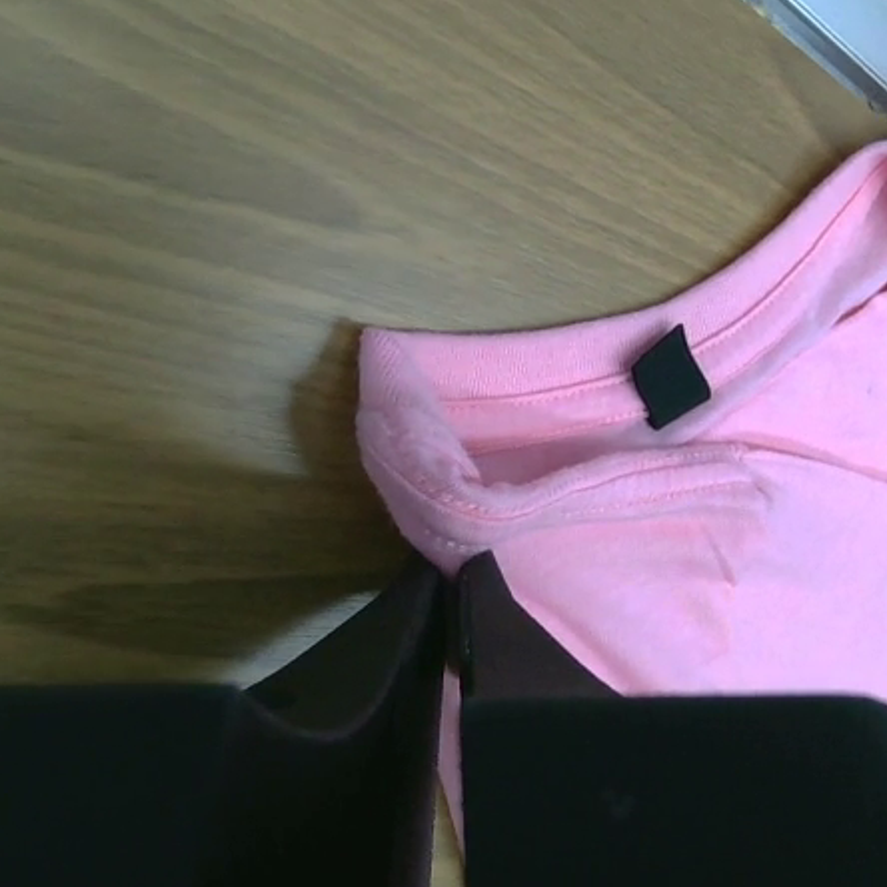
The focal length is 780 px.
With col = int(2 * x / width), which index would the pale metal rail at (880, 22) get, column 1 or column 0? -> Column 1
If a strip of tape covers one side edge of the picture far enough to hide the small dark neck label at (670, 376) but not the pale metal rail at (880, 22), which edge is it on: left or right? -> Left
